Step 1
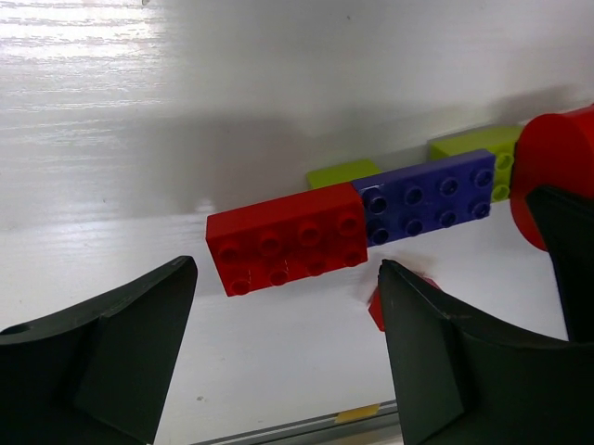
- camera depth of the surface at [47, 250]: 16.4 centimeters
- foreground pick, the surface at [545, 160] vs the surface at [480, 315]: the surface at [480, 315]
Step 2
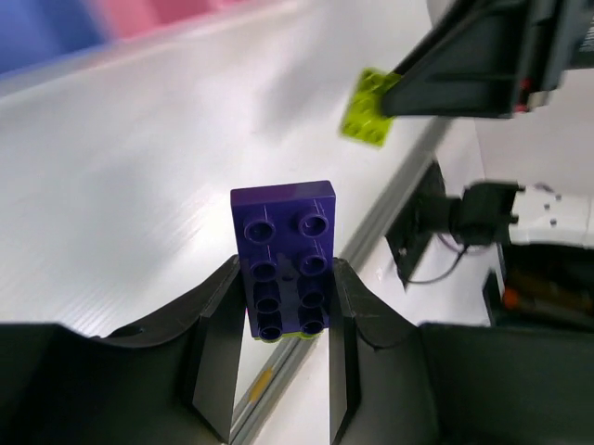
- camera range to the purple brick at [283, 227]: 11.2 centimeters
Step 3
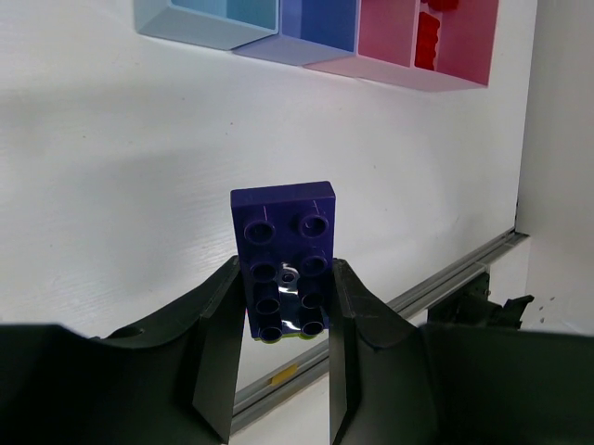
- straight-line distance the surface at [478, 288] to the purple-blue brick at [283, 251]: 64.5 centimeters
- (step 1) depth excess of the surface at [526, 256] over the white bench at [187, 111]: 8.9 centimeters
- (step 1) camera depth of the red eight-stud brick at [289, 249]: 14.6 centimeters
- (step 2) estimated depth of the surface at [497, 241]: 48.9 centimeters
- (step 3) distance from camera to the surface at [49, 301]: 25.3 centimeters
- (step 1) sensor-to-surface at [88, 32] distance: 13.1 centimeters
